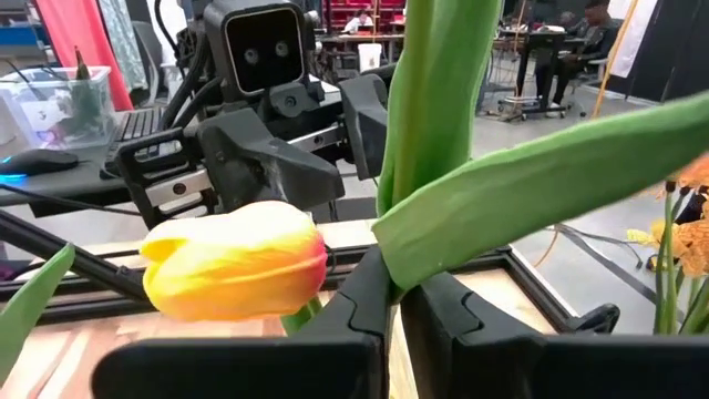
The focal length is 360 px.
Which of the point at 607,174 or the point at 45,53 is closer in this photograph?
the point at 607,174

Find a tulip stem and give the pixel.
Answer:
(300, 318)

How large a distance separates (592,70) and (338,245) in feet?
17.396

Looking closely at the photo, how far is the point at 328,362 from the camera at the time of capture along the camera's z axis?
34 mm

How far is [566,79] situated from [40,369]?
5.252m

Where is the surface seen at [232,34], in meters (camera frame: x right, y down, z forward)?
(-0.069, -0.090, 0.192)

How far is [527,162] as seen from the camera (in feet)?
0.201

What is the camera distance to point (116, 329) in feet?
1.473

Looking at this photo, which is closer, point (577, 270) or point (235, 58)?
point (235, 58)

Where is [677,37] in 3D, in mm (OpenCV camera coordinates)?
(3866, -2003, 4306)

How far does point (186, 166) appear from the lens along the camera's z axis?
0.192m

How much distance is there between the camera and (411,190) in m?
0.088

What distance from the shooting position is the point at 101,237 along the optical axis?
623 mm

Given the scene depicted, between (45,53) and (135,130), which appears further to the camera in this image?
(45,53)

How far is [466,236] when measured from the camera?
0.070 m

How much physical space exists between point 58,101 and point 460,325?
3.228ft

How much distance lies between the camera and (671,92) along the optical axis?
4.484 m

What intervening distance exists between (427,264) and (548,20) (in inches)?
208.69
